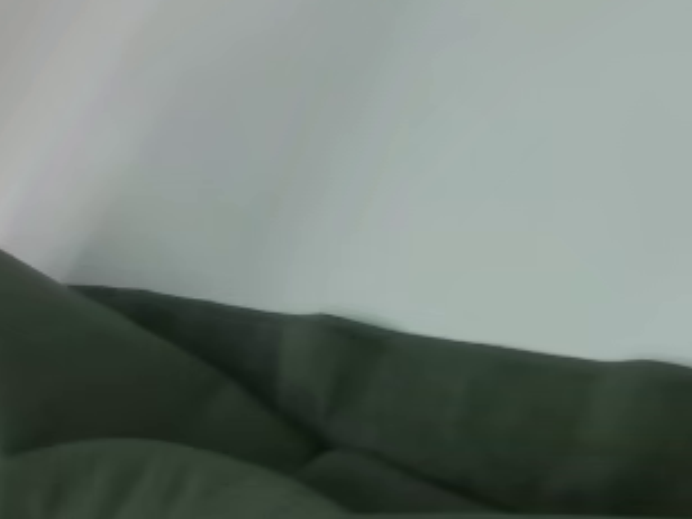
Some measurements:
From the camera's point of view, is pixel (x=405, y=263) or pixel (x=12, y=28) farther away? Looks like pixel (x=12, y=28).
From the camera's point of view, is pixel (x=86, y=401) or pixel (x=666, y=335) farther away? Farther: pixel (x=86, y=401)
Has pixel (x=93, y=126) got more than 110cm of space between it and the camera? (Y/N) N
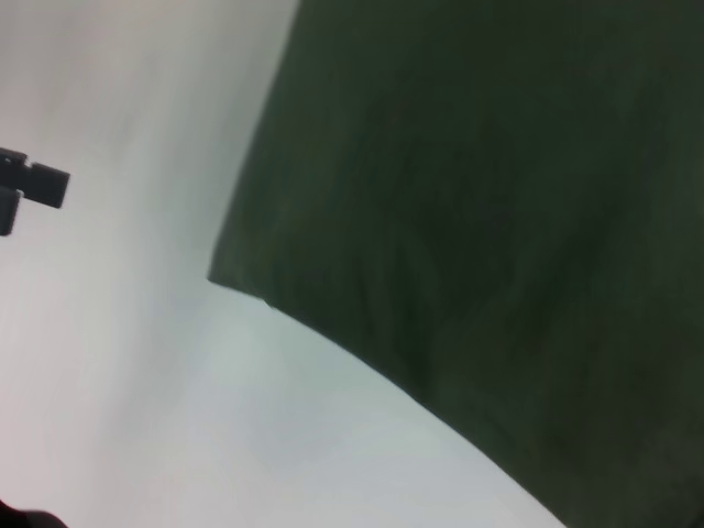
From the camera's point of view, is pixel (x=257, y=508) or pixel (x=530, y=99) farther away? Looks like pixel (x=257, y=508).
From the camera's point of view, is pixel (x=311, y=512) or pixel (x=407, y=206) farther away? Farther: pixel (x=311, y=512)
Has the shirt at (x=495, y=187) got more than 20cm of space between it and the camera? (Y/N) Y
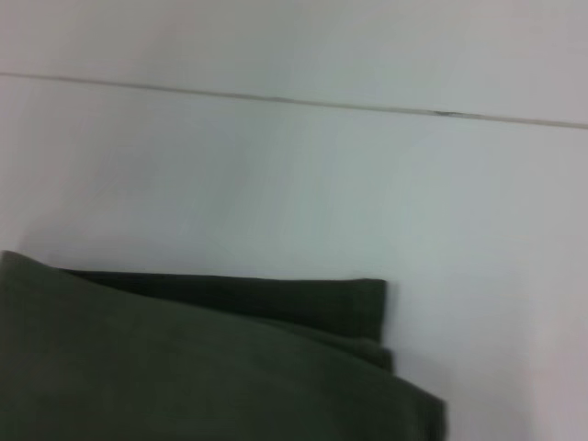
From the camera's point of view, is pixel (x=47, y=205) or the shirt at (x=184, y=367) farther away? Farther: pixel (x=47, y=205)
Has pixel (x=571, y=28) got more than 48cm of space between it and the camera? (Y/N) N
